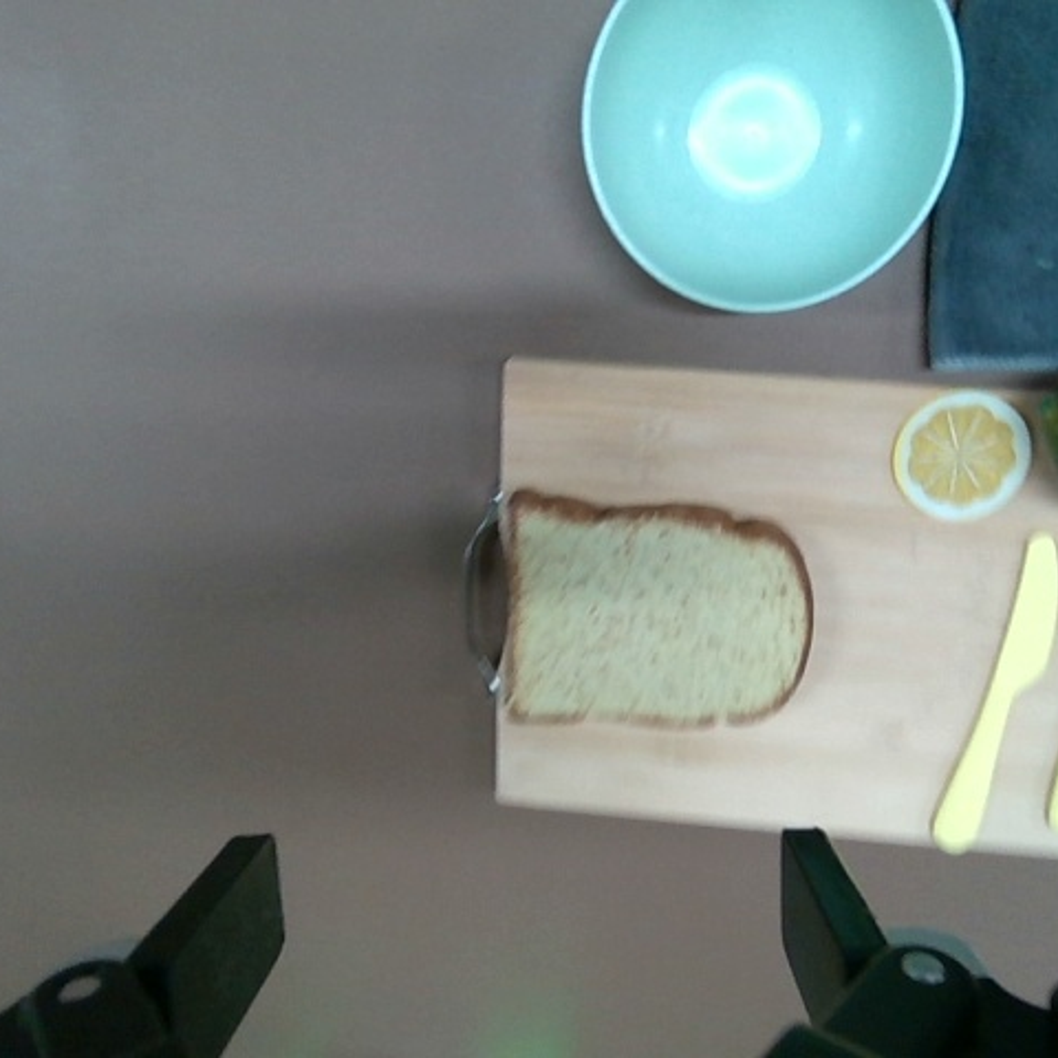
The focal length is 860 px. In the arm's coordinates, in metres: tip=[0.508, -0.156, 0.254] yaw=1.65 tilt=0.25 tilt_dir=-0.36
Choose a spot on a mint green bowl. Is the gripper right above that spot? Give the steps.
Mint green bowl: at (772, 137)
Spot straight below the gripper: (616, 482)
Error right in the picture ≈ 0.063 m
Error up in the picture ≈ 0.146 m
Picture right, in the arm's axes = (cos(yaw), sin(yaw)) = (cos(1.65), sin(1.65)) = (-0.079, 0.997)
Picture up, in the arm's axes = (-sin(yaw), cos(yaw)) = (-0.997, -0.079)
Move = error right × picture right + error up × picture up = 0.063 × (-0.079, 0.997) + 0.146 × (-0.997, -0.079) = (-0.151, 0.051) m
Goal = tip + move = (0.508, -0.156) + (-0.151, 0.051) = (0.357, -0.105) m
Distance to move = √((-0.151)² + 0.051²) = 0.159 m
Lined up (within 0.02 m)? 0.159 ≥ 0.02, so no
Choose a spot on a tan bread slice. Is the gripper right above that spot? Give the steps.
Tan bread slice: at (664, 616)
Spot straight below the gripper: (616, 482)
Error right in the picture ≈ 0.024 m
Error up in the picture ≈ -0.066 m
Picture right, in the arm's axes = (cos(yaw), sin(yaw)) = (cos(1.65), sin(1.65)) = (-0.079, 0.997)
Picture up, in the arm's axes = (-sin(yaw), cos(yaw)) = (-0.997, -0.079)
Move = error right × picture right + error up × picture up = 0.024 × (-0.079, 0.997) + (-0.066) × (-0.997, -0.079) = (0.064, 0.029) m
Goal = tip + move = (0.508, -0.156) + (0.064, 0.029) = (0.572, -0.127) m
Distance to move = √(0.064² + 0.029²) = 0.070 m
Lined up (within 0.02 m)? 0.070 ≥ 0.02, so no
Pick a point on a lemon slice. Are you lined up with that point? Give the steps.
Lemon slice: at (964, 450)
Spot straight below the gripper: (616, 482)
Error right in the picture ≈ 0.154 m
Error up in the picture ≈ 0.019 m
Picture right, in the arm's axes = (cos(yaw), sin(yaw)) = (cos(1.65), sin(1.65)) = (-0.079, 0.997)
Picture up, in the arm's axes = (-sin(yaw), cos(yaw)) = (-0.997, -0.079)
Move = error right × picture right + error up × picture up = 0.154 × (-0.079, 0.997) + 0.019 × (-0.997, -0.079) = (-0.031, 0.152) m
Goal = tip + move = (0.508, -0.156) + (-0.031, 0.152) = (0.477, -0.004) m
Distance to move = √((-0.031)² + 0.152²) = 0.155 m
Lined up (within 0.02 m)? 0.155 ≥ 0.02, so no
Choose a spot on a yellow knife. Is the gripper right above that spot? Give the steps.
Yellow knife: at (1028, 644)
Spot straight below the gripper: (616, 482)
Error right in the picture ≈ 0.198 m
Error up in the picture ≈ -0.076 m
Picture right, in the arm's axes = (cos(yaw), sin(yaw)) = (cos(1.65), sin(1.65)) = (-0.079, 0.997)
Picture up, in the arm's axes = (-sin(yaw), cos(yaw)) = (-0.997, -0.079)
Move = error right × picture right + error up × picture up = 0.198 × (-0.079, 0.997) + (-0.076) × (-0.997, -0.079) = (0.060, 0.203) m
Goal = tip + move = (0.508, -0.156) + (0.060, 0.203) = (0.568, 0.047) m
Distance to move = √(0.060² + 0.203²) = 0.212 m
Lined up (within 0.02 m)? 0.212 ≥ 0.02, so no
